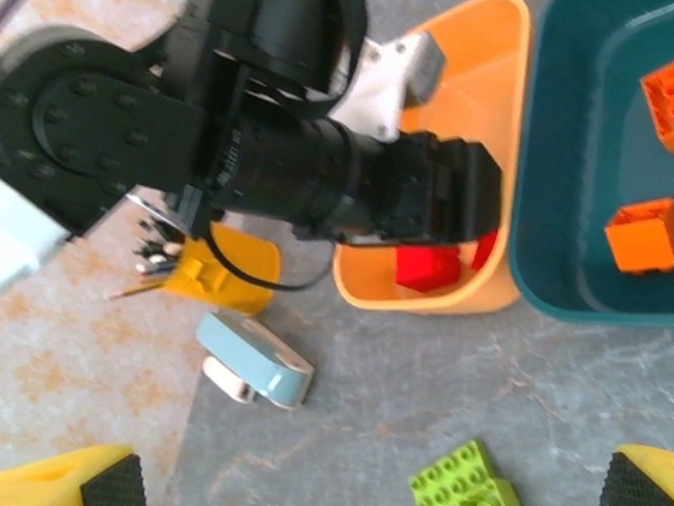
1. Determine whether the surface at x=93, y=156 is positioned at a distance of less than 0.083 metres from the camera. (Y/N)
N
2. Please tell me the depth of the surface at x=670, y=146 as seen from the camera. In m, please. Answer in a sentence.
Along the camera's viewing axis, the surface at x=670, y=146 is 0.319 metres out.
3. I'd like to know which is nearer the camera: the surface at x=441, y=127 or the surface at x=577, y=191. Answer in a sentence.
Looking at the surface at x=441, y=127 and the surface at x=577, y=191, the camera sits closer to the surface at x=577, y=191.
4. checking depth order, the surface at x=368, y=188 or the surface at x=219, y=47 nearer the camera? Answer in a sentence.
Checking the surface at x=368, y=188 against the surface at x=219, y=47, the one with less depth is the surface at x=219, y=47.
